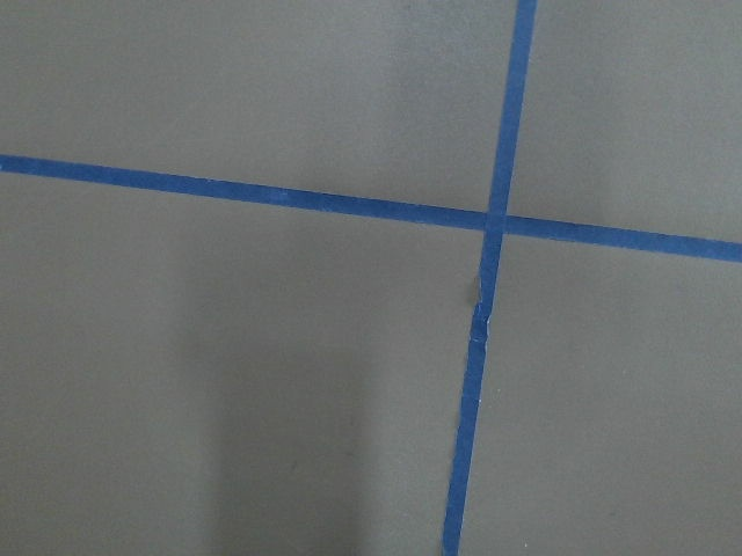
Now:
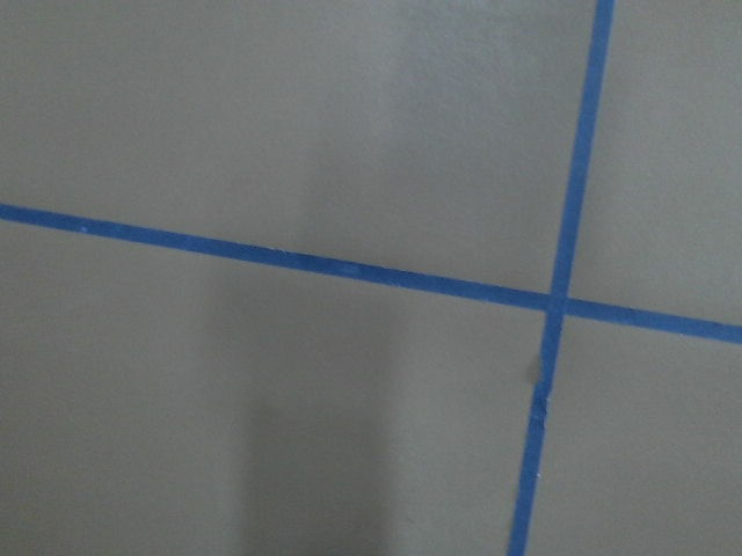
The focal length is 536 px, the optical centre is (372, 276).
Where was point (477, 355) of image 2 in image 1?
[414, 279]
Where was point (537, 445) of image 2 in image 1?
[479, 370]
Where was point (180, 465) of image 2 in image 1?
[112, 408]
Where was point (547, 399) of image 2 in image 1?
[489, 321]
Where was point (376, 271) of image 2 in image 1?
[306, 196]
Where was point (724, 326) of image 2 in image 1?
[669, 237]
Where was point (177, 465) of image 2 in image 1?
[109, 408]
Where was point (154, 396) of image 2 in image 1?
[81, 338]
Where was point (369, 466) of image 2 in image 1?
[307, 400]
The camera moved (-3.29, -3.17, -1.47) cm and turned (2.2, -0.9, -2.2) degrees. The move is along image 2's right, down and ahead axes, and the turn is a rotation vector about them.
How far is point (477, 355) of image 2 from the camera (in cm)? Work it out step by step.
Same point in image 1: (414, 279)
Lens distortion: small
With the camera's turn undone = (414, 279) rotated by (-2.2, 0.9, 2.2) degrees = (422, 301)
Parallax in x = 422 − 477 = -55 px
Pixels from centre = 422 − 372 = 50 px
Depth = (focal length × move right − pixels from centre × move ahead) ÷ parallax = (536 × (-3.29) − 50 × (-1.47)) ÷ (-55) = (-1763.44 − (-73.5)) ÷ (-55) = -1689.94 ÷ (-55) = 30.7 cm
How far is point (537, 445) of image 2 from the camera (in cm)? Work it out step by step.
Same point in image 1: (479, 370)
Lens distortion: small
With the camera's turn undone = (479, 370) rotated by (-2.2, 0.9, 2.2) degrees = (485, 396)
Parallax in x = 485 − 537 = -52 px
Pixels from centre = 485 − 372 = 113 px
Depth = (focal length × move right − pixels from centre × move ahead) ÷ parallax = (536 × (-3.29) − 113 × (-1.47)) ÷ (-52) = (-1763.44 − (-166.11)) ÷ (-52) = -1597.33 ÷ (-52) = 30.7 cm
